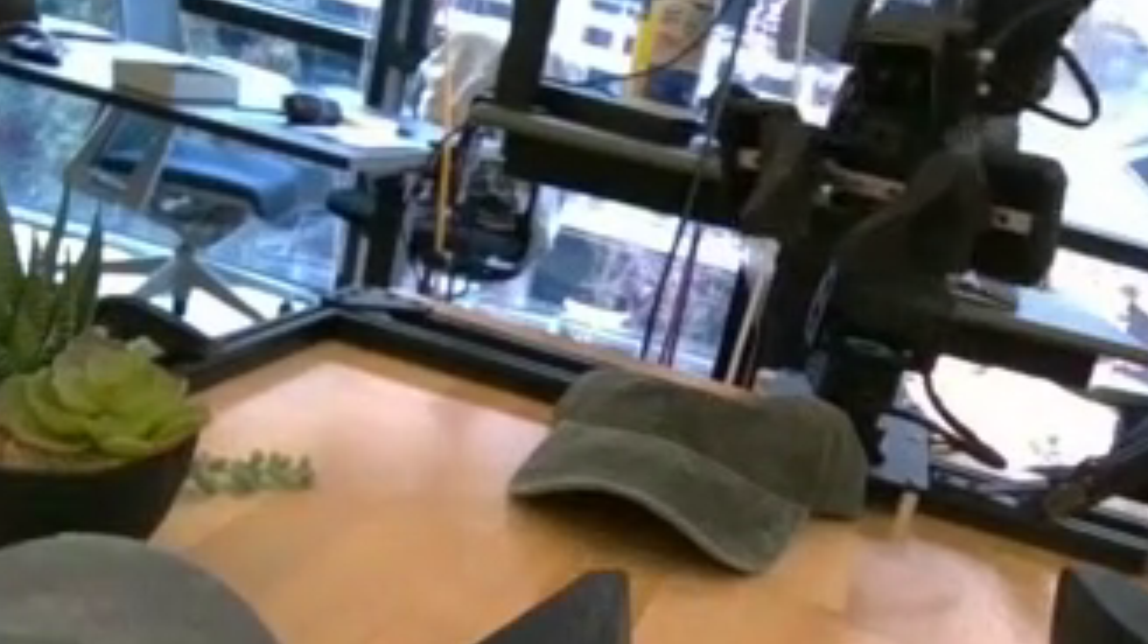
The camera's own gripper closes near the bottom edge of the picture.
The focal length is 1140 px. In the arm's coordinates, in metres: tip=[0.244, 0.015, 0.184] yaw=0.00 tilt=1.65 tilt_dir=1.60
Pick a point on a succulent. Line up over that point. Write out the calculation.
Succulent: pixel (99, 404)
Where the gripper would land: below the image
Gap right in the image ≈ -0.228 m
Gap up in the image ≈ 0.305 m
Image right, in the arm's axes = (cos(yaw), sin(yaw)) = (cos(0.00), sin(0.00)) = (1.000, 0.000)
Image up, in the arm's axes = (-sin(yaw), cos(yaw)) = (0.000, 1.000)
Move = gap right · image right + gap up · image up = -0.228 · (1.000, 0.000) + 0.305 · (0.000, 1.000) = (-0.228, 0.305) m
New position = tip + move = (0.244, 0.015) + (-0.228, 0.305) = (0.016, 0.320) m
Length of the move = √((-0.228)² + 0.305²) = 0.381 m
Lined up to begin with (within 0.02 m)? 0.381 ≥ 0.02, so no
